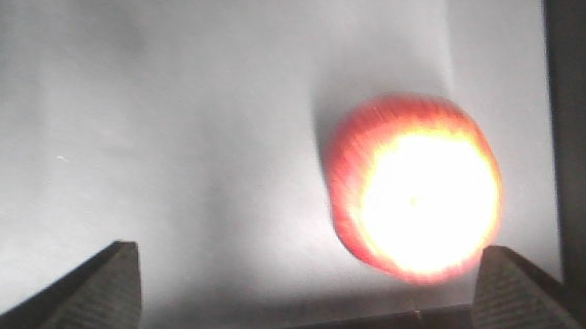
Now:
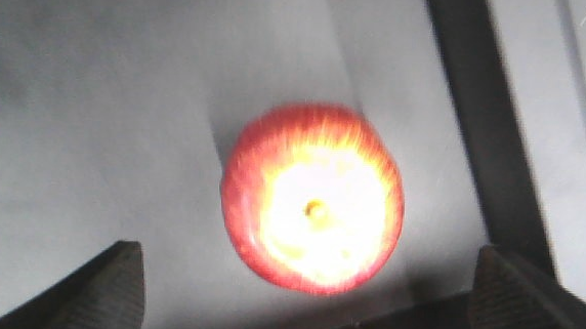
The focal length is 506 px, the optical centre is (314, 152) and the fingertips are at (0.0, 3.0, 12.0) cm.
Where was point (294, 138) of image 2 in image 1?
[410, 126]
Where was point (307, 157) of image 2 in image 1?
[421, 146]
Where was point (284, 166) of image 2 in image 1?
[396, 152]
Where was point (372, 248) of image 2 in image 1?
[469, 245]
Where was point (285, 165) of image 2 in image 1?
[397, 151]
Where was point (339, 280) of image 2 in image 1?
[430, 269]
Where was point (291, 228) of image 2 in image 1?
[392, 211]
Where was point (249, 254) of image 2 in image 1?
[348, 230]
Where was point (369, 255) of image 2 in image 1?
[464, 252]
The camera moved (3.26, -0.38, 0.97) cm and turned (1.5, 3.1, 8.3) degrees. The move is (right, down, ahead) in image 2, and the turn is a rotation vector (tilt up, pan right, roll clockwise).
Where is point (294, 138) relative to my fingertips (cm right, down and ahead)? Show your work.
In image 1: (410, 126)
Lens distortion: small
With the camera's turn undone = (410, 126) rotated by (-1.5, -3.1, -8.3) degrees = (378, 128)
Shift in x = 378 − 294 = 84 px
Pixels from centre = 378 − 314 = 64 px
Depth = (focal length × move right − pixels from centre × move ahead) / shift = (506 × 3.26 − 64 × 0.97) / 84 = (1649.56 − 62.08) / 84 = 1587.48 / 84 = 18.9 cm
Right of the camera = (x − centre x) × depth / focal length = (294 − 314) × 18.9 / 506 = -0.7 cm
Down from the camera = (y − centre y) × depth / focal length = (138 − 152) × 18.9 / 506 = -0.5 cm
From the fingertips = (right, down, depth) − fingertips = (-0.7, -0.5, 18.9) − (0.0, 3.0, 12.0) = (-0.7, -3.5, 6.9) cm
Between the fingers? no
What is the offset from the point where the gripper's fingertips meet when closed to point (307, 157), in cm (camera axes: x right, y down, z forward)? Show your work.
In image 1: (421, 146)
Lens distortion: small
With the camera's turn undone = (421, 146) rotated by (-1.5, -3.1, -8.3) degrees = (392, 146)
Shift in x = 392 − 307 = 85 px
Pixels from centre = 392 − 314 = 78 px
Depth = (focal length × move right − pixels from centre × move ahead) / shift = (506 × 3.26 − 78 × 0.97) / 85 = (1649.56 − 75.66) / 85 = 1573.9 / 85 = 18.5 cm
Right of the camera = (x − centre x) × depth / focal length = (307 − 314) × 18.5 / 506 = -0.3 cm
Down from the camera = (y − centre y) × depth / focal length = (157 − 152) × 18.5 / 506 = 0.2 cm
From the fingertips = (right, down, depth) − fingertips = (-0.3, 0.2, 18.5) − (0.0, 3.0, 12.0) = (-0.3, -2.8, 6.5) cm
Between the fingers? no
